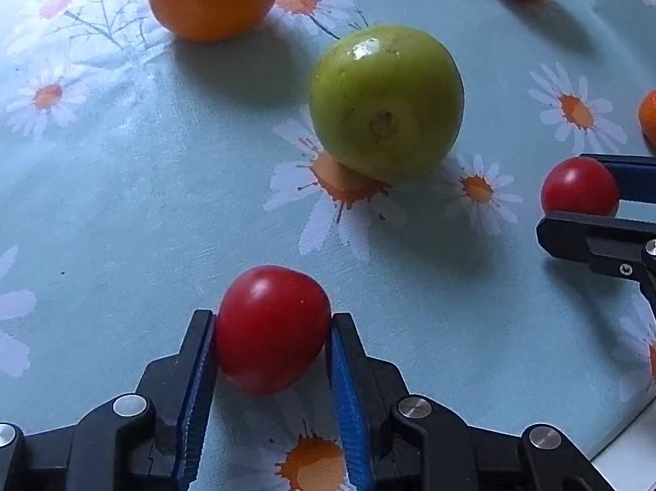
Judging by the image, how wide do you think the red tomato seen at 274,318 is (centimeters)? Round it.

To grasp the red tomato seen at 274,318, the gripper must open about 3 centimeters.

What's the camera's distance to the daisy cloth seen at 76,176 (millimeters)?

The daisy cloth seen at 76,176 sits 154 millimeters from the camera.

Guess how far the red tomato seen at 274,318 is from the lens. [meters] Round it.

Along the camera's viewing axis, the red tomato seen at 274,318 is 0.11 meters out.

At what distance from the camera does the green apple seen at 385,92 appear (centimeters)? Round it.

In camera coordinates, the green apple seen at 385,92 has a depth of 12 centimeters.

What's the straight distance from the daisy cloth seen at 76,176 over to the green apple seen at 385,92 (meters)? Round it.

Taking depth into account, the daisy cloth seen at 76,176 and the green apple seen at 385,92 are 0.11 meters apart.

